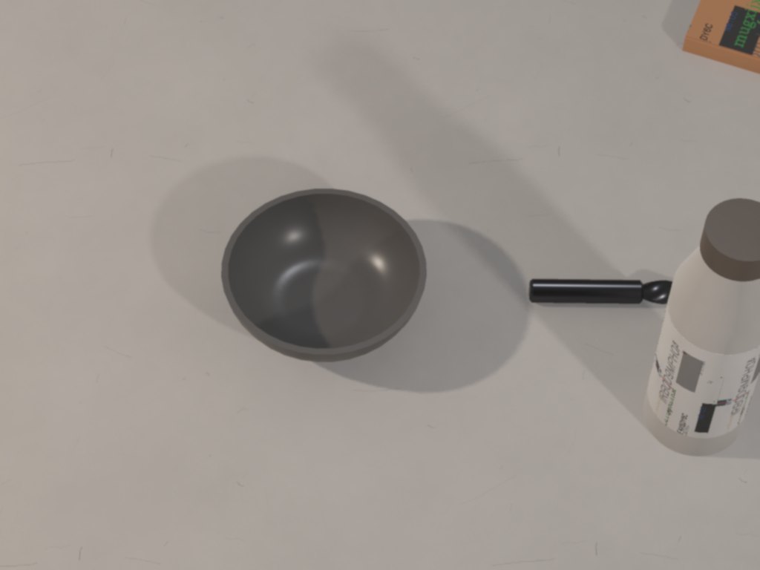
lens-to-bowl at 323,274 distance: 34.5 in
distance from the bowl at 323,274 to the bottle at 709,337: 7.7 in
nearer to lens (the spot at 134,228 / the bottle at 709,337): the bottle at 709,337
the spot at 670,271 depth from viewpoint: 34.9 in
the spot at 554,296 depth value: 34.2 in
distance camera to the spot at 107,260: 34.8 in
